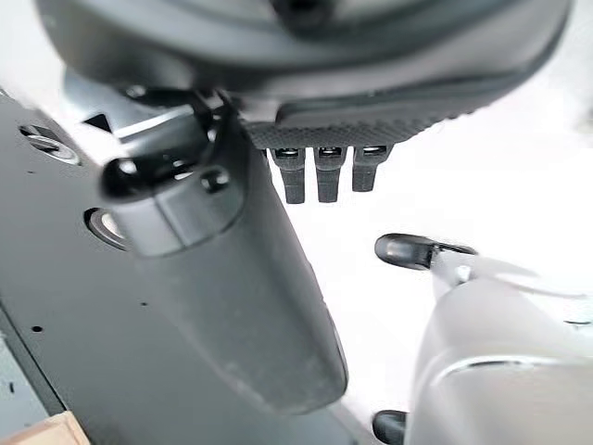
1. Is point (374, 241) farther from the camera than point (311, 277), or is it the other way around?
Point (374, 241) is further.
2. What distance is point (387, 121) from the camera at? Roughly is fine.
7 centimeters.
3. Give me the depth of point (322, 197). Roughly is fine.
That's 18 centimeters.
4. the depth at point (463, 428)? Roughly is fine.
About 10 centimeters from the camera.
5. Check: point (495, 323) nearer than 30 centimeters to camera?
yes
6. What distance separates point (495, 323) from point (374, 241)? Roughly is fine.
~44 centimeters
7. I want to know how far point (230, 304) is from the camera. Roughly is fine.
Around 6 centimeters.
